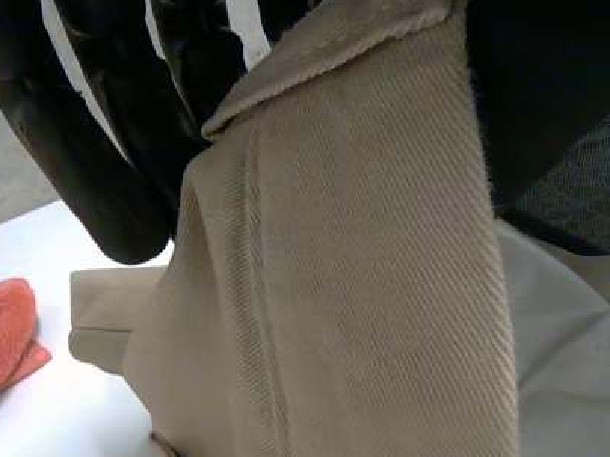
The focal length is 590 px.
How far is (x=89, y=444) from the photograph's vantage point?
28.6cm

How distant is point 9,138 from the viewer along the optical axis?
2.019ft

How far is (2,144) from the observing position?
2.013 feet

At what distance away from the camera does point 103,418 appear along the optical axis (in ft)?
0.99
